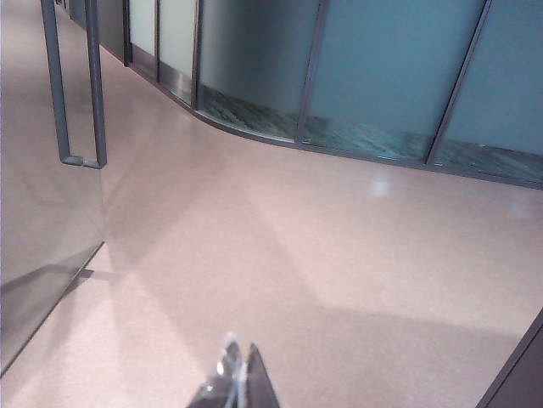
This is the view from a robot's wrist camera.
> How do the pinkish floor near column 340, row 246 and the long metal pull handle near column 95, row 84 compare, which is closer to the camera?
The long metal pull handle is closest.
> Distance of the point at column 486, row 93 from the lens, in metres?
That's 2.497 metres.
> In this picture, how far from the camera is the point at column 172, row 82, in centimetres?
Roughly 316.5 centimetres from the viewpoint.
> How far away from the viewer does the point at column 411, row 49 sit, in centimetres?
Roughly 239.9 centimetres.
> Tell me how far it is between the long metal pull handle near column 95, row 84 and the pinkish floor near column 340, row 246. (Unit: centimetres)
About 110.7 centimetres, straight-line.
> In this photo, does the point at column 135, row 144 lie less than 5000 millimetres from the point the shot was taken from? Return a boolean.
True
